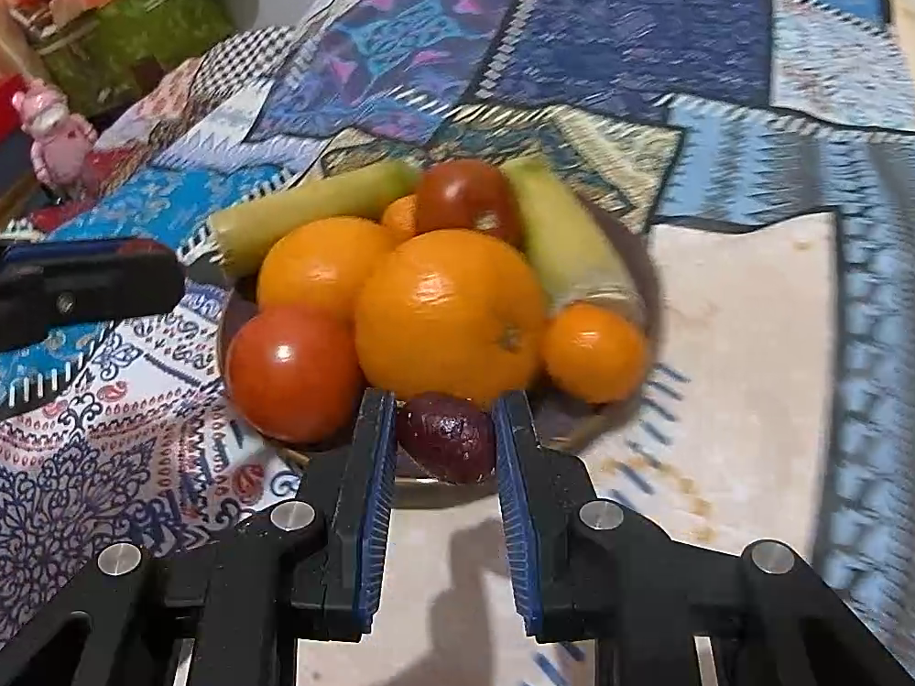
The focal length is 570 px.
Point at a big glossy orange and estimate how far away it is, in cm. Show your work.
Position in the image: (451, 314)
Edge pixels: (354, 306), (546, 325)
Size in the image = sqrt((546 - 354)^2 + (325 - 306)^2) = 193 px
Actual size: about 6.4 cm
Distance from the camera = focal length * actual size / size in the image = 570 * 6.4 / 193 = 18.9 cm
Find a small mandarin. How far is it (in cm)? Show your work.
Position in the image: (592, 353)
Edge pixels: (574, 397), (614, 310)
Size in the image = sqrt((614 - 574)^2 + (397 - 310)^2) = 96 px
Actual size: about 3.1 cm
Distance from the camera = focal length * actual size / size in the image = 570 * 3.1 / 96 = 18.4 cm
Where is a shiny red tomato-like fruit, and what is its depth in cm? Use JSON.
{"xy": [293, 369], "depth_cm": 17.8}
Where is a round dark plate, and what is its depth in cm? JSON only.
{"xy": [572, 433], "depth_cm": 17.9}
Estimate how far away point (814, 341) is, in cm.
17.6
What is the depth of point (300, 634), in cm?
6.5
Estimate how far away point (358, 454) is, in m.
0.096
